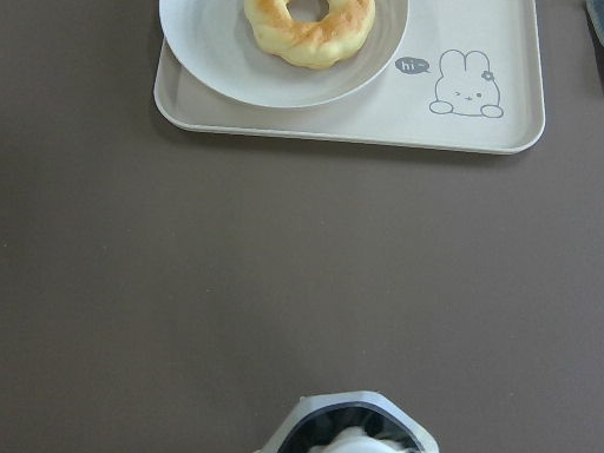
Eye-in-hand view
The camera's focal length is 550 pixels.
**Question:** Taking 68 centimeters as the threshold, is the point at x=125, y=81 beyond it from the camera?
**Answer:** no

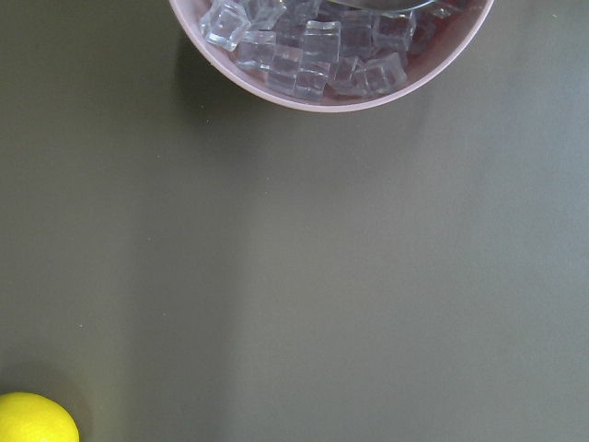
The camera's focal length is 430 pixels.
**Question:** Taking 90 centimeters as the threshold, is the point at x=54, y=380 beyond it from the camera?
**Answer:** no

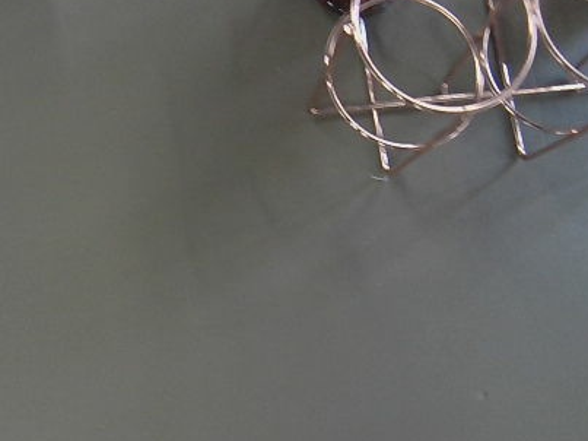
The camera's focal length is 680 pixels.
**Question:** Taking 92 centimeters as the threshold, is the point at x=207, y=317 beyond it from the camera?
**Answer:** no

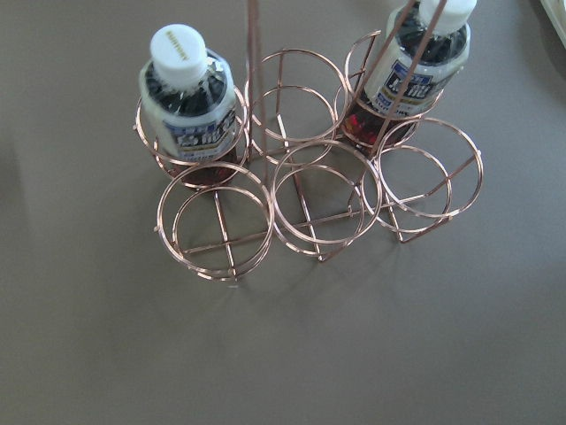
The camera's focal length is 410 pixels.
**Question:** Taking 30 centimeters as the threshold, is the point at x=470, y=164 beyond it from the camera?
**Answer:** yes

